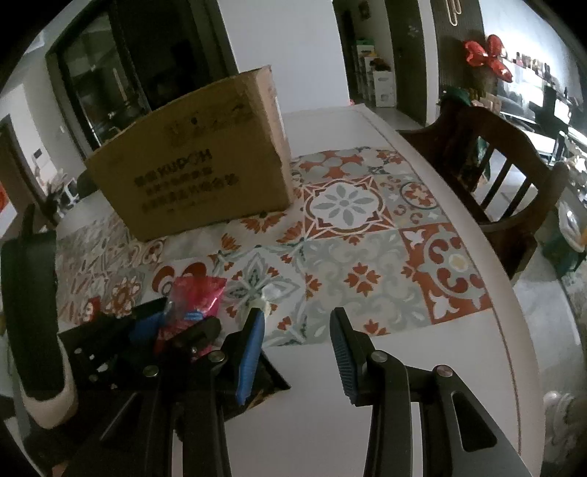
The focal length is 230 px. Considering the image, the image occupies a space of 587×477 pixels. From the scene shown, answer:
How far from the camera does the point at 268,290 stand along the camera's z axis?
185 millimetres

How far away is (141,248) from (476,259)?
40.0 cm

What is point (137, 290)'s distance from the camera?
0.710ft

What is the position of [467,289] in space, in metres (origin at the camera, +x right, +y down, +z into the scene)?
(0.138, 0.030, 0.144)

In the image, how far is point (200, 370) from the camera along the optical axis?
2.54 inches

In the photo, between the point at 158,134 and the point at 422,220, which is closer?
the point at 158,134

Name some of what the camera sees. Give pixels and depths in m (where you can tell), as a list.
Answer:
- dark sleeve (33,311)
- dark wooden chair (495,165)
- round white table (459,348): 0.119 m
- patterned mat (367,235): 0.203 m

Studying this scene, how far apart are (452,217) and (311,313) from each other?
17.5 centimetres

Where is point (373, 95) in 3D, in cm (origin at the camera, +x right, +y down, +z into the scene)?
(114.2, -234.8, 265.6)

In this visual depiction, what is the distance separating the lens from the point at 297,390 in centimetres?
12.9

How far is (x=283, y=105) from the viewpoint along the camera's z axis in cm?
113.7

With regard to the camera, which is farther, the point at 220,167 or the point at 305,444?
the point at 220,167

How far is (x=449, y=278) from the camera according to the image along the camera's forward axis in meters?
0.155

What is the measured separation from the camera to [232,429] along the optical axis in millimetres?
114

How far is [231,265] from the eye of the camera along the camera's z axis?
0.212 m

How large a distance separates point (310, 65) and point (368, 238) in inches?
50.14

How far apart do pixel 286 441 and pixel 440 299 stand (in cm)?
14.9

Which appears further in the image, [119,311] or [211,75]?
[211,75]
